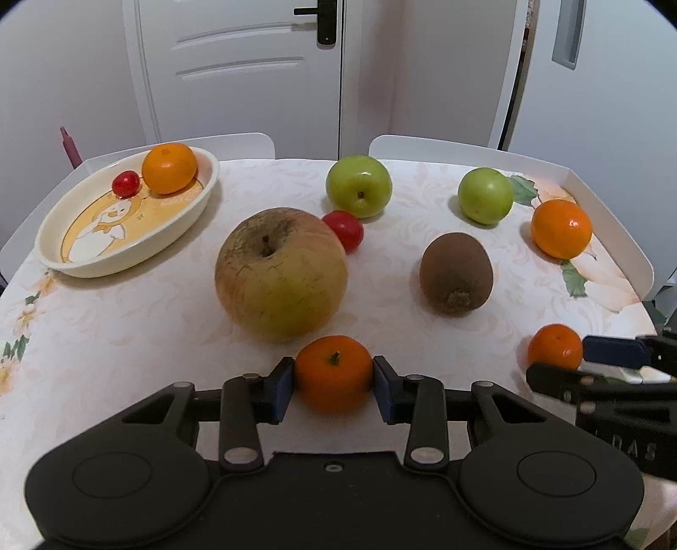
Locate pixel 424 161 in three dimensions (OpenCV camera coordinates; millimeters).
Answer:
(102, -149, 326)

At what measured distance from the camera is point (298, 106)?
3.354 ft

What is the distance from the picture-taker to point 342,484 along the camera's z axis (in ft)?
0.17

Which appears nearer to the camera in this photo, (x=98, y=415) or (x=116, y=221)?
(x=98, y=415)

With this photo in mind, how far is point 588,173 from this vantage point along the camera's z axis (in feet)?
1.24

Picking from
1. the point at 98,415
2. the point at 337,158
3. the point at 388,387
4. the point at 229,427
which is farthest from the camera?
the point at 337,158

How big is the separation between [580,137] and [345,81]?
87.0 cm

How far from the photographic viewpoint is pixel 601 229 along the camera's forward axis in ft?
0.86

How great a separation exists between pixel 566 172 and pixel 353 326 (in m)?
0.36

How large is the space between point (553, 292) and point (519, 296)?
39 mm

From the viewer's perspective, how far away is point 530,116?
12.90 inches

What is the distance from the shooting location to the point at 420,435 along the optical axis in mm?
69

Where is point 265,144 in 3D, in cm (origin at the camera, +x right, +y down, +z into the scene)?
(-7.5, -16.4, 31.3)

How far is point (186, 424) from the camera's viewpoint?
77mm

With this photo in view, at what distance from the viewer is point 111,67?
27.11 inches

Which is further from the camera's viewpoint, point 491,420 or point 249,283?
point 249,283

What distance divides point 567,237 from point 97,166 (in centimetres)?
53.7
